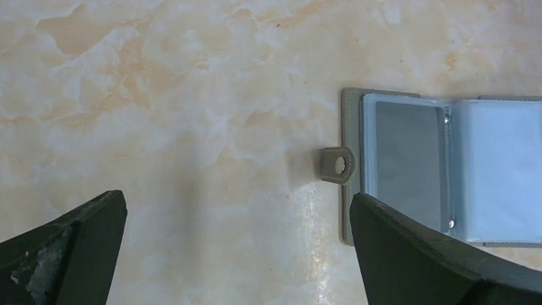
Query: How far to the left or right of where the gripper is pointing is the grey card holder at (x=462, y=157)? In centimeters, please. Roughly is fine. Say it as you would aloud.
Result: Fifteen centimetres to the right.
Query: how far in front of the tool tip is the grey card holder at (x=462, y=157), along the approach
In centimeters, please. Roughly is fine. Say it as you would aloud.
Result: Nine centimetres.
